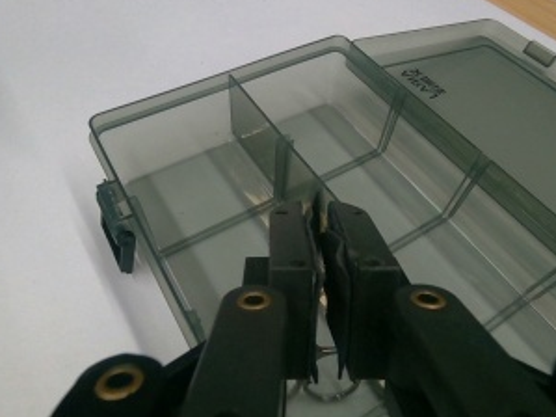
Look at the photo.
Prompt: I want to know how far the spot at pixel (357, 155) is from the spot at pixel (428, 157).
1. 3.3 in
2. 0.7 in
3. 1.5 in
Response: 3.

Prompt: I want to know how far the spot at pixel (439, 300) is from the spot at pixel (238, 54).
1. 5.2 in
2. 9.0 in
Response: 2.

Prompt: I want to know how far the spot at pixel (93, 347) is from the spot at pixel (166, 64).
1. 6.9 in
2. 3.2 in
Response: 1.

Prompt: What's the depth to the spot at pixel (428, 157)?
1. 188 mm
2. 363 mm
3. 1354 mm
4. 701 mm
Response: 1.

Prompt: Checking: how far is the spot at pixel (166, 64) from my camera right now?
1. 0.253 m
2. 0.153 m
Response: 1.

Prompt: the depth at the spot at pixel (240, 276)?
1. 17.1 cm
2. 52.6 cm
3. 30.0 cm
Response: 1.

